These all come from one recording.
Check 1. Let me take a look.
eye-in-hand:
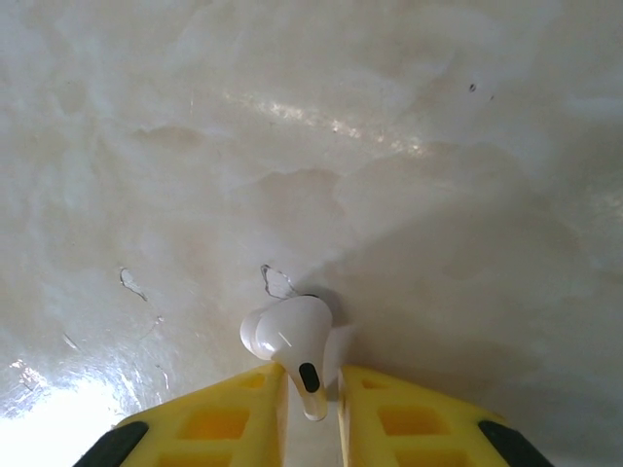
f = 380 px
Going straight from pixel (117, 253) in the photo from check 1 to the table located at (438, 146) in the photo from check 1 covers 3.8 inches.
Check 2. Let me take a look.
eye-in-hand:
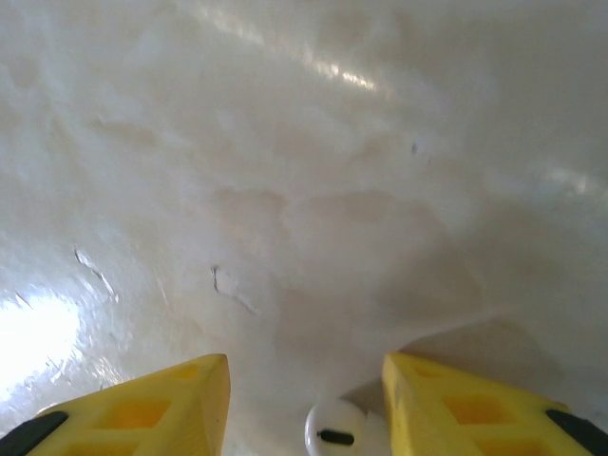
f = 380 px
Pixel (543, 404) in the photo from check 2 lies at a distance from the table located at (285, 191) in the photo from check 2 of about 2.6 inches.
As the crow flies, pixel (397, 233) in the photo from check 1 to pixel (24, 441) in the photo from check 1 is 7.4 inches.
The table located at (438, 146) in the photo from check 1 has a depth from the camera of 2.9 inches.
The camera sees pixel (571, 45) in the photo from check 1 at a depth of 2.4 inches.
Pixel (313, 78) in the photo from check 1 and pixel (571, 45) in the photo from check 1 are 1.8 inches apart.
